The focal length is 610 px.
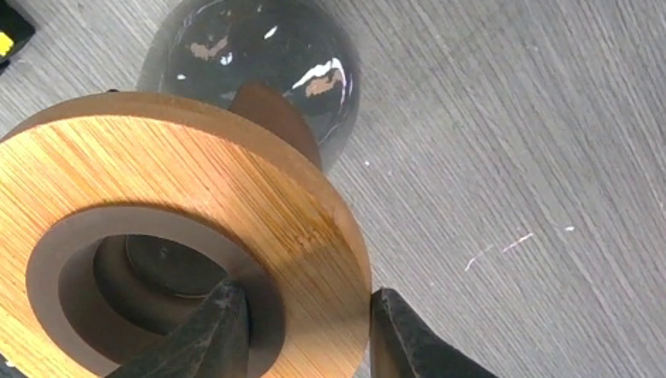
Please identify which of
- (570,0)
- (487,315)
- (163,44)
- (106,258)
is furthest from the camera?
(487,315)

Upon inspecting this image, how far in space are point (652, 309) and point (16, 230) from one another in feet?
1.001

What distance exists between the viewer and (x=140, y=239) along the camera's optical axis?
0.155m

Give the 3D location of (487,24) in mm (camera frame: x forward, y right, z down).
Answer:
(249, 62, -65)

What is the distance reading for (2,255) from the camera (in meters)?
0.138

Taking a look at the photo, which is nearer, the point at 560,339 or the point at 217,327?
the point at 217,327

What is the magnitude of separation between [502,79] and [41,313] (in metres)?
0.198

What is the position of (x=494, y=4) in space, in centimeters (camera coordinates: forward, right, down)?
(24.5, 6.3, -7.2)

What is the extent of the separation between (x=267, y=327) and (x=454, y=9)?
160mm

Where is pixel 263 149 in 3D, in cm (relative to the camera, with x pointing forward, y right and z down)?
(12.2, -1.4, -0.8)

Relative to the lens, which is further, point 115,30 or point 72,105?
point 115,30

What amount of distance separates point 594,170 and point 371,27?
0.121m

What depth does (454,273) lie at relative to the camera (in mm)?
316

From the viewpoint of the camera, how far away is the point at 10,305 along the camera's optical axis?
146mm

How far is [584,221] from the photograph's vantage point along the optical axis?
11.55 inches

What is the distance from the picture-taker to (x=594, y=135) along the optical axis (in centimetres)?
27.0

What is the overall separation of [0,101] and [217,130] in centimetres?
21.2

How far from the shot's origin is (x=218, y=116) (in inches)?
4.87

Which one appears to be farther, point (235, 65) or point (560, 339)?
point (560, 339)

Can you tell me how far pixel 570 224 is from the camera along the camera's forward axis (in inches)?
11.60

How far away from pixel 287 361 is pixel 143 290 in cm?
4.3

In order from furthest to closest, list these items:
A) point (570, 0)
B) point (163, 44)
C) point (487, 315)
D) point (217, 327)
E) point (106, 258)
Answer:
1. point (487, 315)
2. point (163, 44)
3. point (570, 0)
4. point (106, 258)
5. point (217, 327)

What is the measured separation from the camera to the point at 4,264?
0.139 metres
